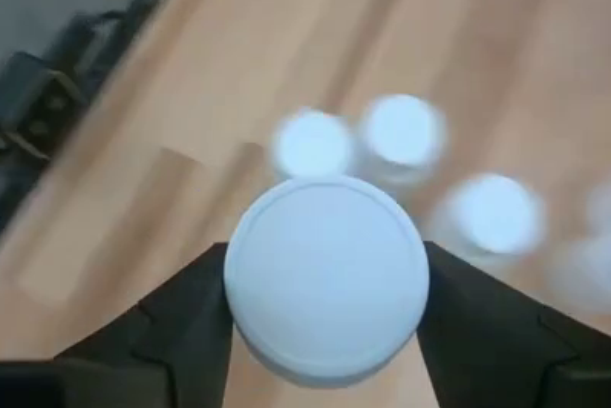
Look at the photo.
<question>If the rule is 'grab the round cap @ (326, 256) unless it is closer to the camera than the bottle @ (401, 129)', should the round cap @ (326, 256) be grabbed?</question>
<answer>no</answer>
<question>To hold on to the bottle @ (401, 129) for as long as possible while panning, which way should the camera go, right or left?</question>
<answer>right</answer>
<question>Cropping slivers off the image's upper edge, which object is lost sooner, the bottle @ (401, 129) or the round cap @ (326, 256)?</question>
<answer>the bottle</answer>
